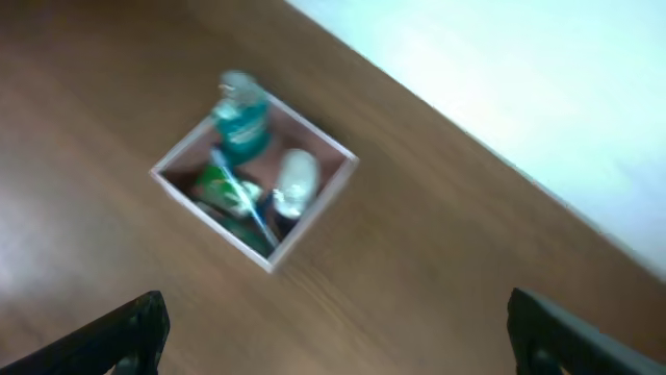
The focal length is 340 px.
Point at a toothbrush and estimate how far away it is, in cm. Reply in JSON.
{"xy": [219, 157], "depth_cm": 49.9}
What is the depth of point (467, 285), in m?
0.529
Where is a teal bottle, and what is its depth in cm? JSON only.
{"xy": [241, 108], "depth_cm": 44.7}
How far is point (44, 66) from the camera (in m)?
0.564
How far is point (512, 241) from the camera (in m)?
0.571
